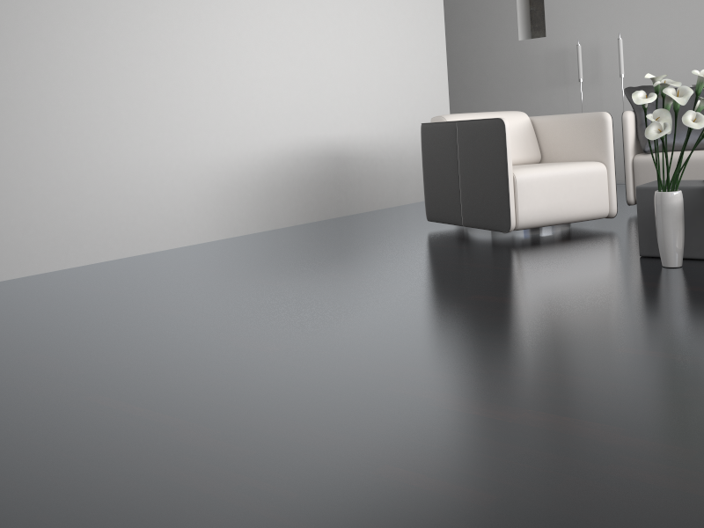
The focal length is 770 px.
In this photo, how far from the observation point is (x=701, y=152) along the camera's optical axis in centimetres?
461

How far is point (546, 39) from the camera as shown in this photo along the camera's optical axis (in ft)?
25.0

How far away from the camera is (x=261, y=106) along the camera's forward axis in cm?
516

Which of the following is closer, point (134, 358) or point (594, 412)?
point (594, 412)

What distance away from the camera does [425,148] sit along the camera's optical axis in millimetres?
4711

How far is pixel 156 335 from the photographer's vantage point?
264 cm

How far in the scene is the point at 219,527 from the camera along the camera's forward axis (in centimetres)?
135

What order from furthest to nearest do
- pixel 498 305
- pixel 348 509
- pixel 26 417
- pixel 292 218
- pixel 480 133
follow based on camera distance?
pixel 292 218 → pixel 480 133 → pixel 498 305 → pixel 26 417 → pixel 348 509

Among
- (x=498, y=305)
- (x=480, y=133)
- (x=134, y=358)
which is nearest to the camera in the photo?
(x=134, y=358)

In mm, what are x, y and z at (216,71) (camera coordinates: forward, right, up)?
(4849, -865, 1219)

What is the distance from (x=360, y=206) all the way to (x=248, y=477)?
15.0 feet

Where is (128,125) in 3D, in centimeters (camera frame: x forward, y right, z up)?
(440, -128, 79)

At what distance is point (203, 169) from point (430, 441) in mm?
3513

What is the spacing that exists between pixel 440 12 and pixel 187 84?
9.64 ft

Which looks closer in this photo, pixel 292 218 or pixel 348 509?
pixel 348 509

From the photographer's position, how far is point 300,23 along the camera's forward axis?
17.7ft

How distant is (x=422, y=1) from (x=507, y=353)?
5.00m

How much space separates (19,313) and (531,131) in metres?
3.11

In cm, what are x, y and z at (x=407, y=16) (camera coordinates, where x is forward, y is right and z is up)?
(634, 47, 209)

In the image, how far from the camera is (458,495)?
1.40 metres

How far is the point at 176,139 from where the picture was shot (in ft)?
15.3

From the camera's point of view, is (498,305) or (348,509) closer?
(348,509)

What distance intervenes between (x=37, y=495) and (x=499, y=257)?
99.8 inches
